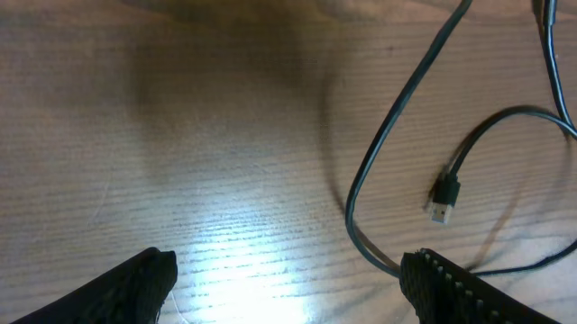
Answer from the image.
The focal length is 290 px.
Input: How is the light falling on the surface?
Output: It is uneven, with a bright, glossy reflection near the bottom centre and darker areas toward the top.
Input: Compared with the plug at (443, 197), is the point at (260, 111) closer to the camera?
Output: yes
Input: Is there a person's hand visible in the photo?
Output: No
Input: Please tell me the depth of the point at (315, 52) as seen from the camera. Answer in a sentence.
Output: I'd say 17.3 centimetres.
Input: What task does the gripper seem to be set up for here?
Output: Possibly handling a USB cable
